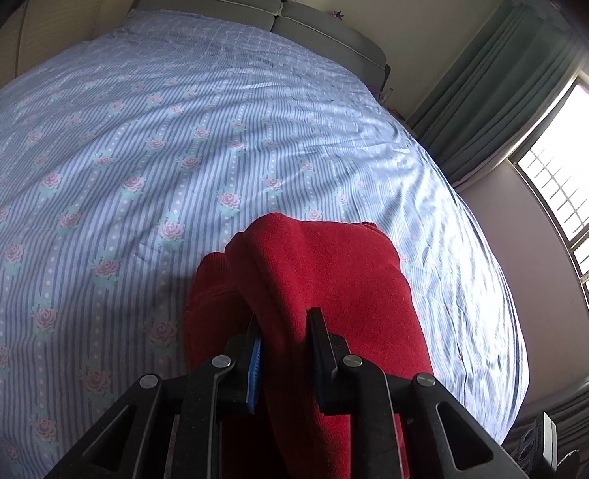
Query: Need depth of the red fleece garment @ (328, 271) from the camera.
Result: Around 138 mm.
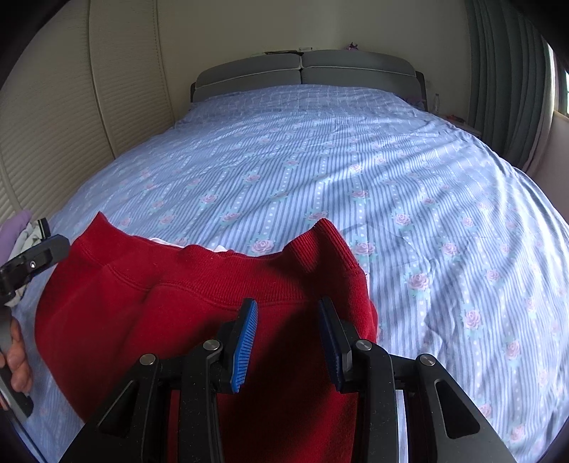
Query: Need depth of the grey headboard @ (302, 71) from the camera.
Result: Around 1239 mm.
